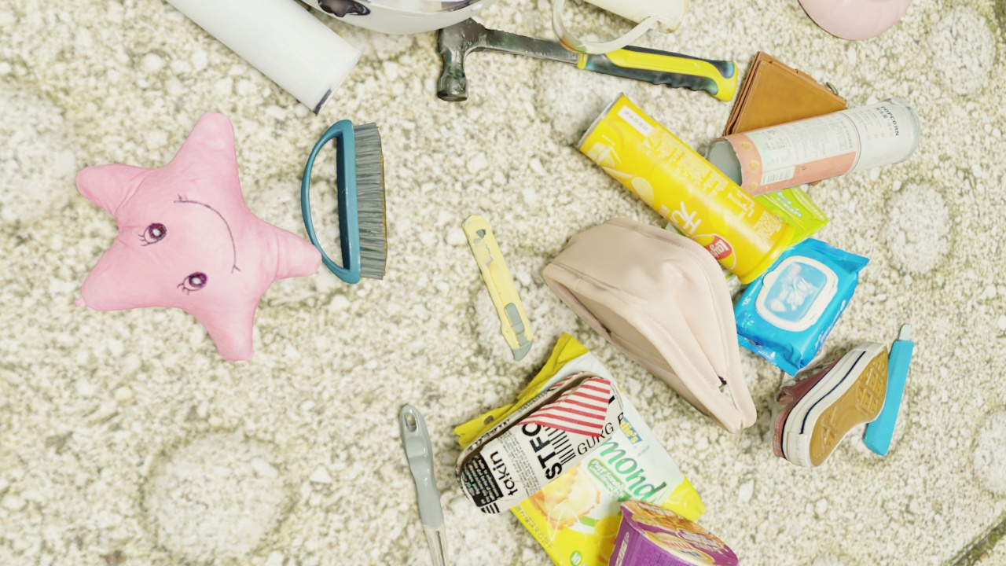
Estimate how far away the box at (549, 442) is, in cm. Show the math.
Edges: (465, 494), (613, 387)
Physical size parallel to the image plane ~ 15.9 cm
Size in pixels = sqrt((613 - 465)**2 + (494 - 387)**2) = 183 px
Focal length ~ 720 px
Distance = focal length * physical size / size in pixels = 720 * 15.9 / 183 = 62.6 cm
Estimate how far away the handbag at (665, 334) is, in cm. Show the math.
Edges: (549, 261), (756, 419)
Physical size parallel to the image plane ~ 24.5 cm
Size in pixels = sqrt((756 - 549)**2 + (419 - 261)**2) = 260 px
Distance = focal length * physical size / size in pixels = 720 * 24.5 / 260 = 67.8 cm
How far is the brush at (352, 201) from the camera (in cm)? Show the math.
Edges: (340, 120), (345, 282)
Physical size parallel to the image plane ~ 14.2 cm
Size in pixels = sqrt((345 - 340)**2 + (282 - 120)**2) = 162 px
Distance = focal length * physical size / size in pixels = 720 * 14.2 / 162 = 63.1 cm
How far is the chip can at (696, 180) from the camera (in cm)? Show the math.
Edges: (596, 118), (773, 260)
Physical size parallel to the image plane ~ 22.0 cm
Size in pixels = sqrt((773 - 596)**2 + (260 - 118)**2) = 227 px
Distance = focal length * physical size / size in pixels = 720 * 22.0 / 227 = 69.8 cm
